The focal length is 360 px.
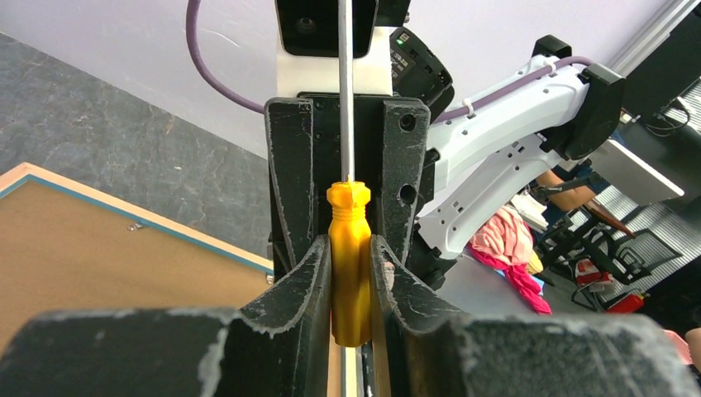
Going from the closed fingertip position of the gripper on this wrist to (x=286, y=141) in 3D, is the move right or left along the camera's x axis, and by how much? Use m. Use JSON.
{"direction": "left", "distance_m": 0.029}

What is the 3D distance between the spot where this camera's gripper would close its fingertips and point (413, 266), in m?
0.367

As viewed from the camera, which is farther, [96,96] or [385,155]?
[96,96]

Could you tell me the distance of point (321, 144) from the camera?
16.7cm

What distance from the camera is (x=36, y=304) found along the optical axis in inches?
12.24

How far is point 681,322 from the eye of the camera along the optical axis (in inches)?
126.80

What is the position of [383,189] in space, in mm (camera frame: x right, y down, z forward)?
(12, -4, 161)

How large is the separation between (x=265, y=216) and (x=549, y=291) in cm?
341.4

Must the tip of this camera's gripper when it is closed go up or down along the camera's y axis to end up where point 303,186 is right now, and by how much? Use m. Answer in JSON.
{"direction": "up", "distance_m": 0.024}

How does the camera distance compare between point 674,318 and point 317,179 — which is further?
point 674,318

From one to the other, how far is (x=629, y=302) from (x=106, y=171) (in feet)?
14.522

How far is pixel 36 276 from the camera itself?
1.074 ft

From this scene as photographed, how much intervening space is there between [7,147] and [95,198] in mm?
125

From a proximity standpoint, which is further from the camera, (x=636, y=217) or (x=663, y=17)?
(x=636, y=217)

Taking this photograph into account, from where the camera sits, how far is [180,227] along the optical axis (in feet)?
1.475

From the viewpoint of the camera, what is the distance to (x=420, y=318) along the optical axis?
0.227 feet

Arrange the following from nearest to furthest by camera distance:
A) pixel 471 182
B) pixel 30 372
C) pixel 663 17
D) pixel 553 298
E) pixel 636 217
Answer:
pixel 30 372
pixel 471 182
pixel 663 17
pixel 553 298
pixel 636 217

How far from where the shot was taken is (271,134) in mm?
159

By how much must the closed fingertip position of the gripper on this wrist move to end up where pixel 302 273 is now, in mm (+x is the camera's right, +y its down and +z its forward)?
(-13, 2, -49)

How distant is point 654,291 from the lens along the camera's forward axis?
343.4cm

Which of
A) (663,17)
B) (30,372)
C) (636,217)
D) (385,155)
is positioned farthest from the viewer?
(636,217)

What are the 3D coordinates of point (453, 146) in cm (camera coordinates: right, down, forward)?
(8.7, -4.7, 32.1)

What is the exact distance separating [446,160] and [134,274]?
34.4 centimetres

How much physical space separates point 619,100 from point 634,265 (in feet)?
13.710

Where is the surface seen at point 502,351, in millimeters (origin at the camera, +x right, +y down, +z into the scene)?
(13, 14, 32)

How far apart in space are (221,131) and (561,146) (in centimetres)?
60.0

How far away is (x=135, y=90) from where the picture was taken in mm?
665
